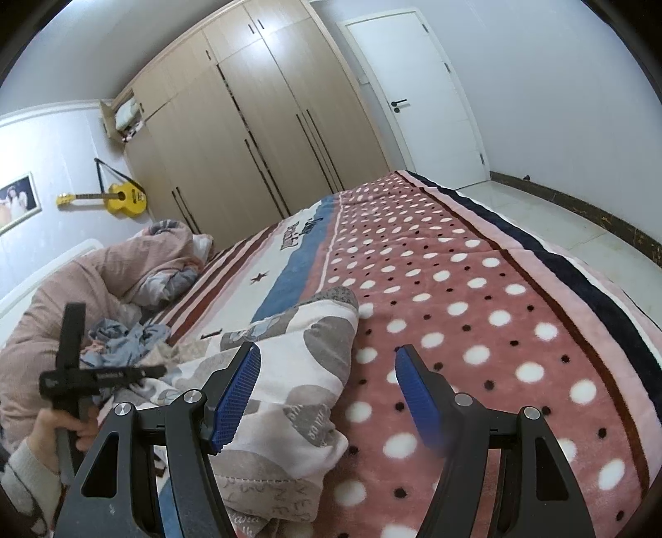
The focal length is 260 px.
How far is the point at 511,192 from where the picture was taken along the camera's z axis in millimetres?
1625

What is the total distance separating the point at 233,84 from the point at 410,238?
1.94m

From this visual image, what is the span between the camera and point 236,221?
195.6 centimetres

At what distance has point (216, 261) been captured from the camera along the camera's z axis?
108.0 centimetres

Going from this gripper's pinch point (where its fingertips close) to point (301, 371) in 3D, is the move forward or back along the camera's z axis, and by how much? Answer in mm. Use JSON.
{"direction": "forward", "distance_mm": 39}

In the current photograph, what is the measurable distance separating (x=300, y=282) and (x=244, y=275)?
27.1 cm

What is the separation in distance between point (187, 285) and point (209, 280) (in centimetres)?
15.2

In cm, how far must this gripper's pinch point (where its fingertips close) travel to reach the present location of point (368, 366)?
8.5

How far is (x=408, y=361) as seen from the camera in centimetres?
10.2

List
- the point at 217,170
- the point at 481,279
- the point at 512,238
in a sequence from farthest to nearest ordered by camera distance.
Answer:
the point at 217,170 > the point at 512,238 > the point at 481,279

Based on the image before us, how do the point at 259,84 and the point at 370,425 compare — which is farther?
the point at 259,84

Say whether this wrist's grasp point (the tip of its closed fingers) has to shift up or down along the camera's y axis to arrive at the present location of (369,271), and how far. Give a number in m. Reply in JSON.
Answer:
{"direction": "up", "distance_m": 0.051}

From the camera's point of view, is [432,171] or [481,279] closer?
[481,279]

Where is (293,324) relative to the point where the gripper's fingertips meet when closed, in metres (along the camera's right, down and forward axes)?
(-0.029, 0.001, 0.090)

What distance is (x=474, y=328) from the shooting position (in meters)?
0.17

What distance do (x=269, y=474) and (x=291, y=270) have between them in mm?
418

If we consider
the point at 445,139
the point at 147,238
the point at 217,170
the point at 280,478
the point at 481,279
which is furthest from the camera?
the point at 445,139

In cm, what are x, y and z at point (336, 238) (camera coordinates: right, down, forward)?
(2.5, -9.6, 55.5)

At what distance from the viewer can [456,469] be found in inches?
1.76

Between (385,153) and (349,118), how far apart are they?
1.181 ft

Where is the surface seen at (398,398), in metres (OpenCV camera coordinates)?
(0.050, 0.080, 0.157)

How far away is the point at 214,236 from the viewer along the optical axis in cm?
203.4

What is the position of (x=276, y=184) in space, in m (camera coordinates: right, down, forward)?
(-0.371, -0.731, 1.793)

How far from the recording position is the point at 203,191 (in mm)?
1842

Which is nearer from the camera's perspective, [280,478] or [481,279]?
[280,478]

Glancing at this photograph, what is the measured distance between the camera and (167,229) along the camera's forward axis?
0.92 meters

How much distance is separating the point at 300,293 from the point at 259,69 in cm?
190.1
